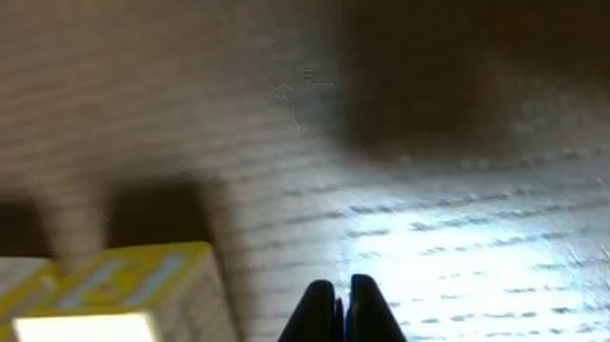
> Let me know the depth of the spot at (131, 184).
Options: 14.1 centimetres | 21.6 centimetres
14.1 centimetres
> farther from camera: the spot at (546, 40) or the spot at (225, 216)?
Options: the spot at (225, 216) | the spot at (546, 40)
the spot at (225, 216)
> Determine whether the spot at (497, 44) is positioned farther from the camera than the spot at (31, 6).
Options: No | Yes
No
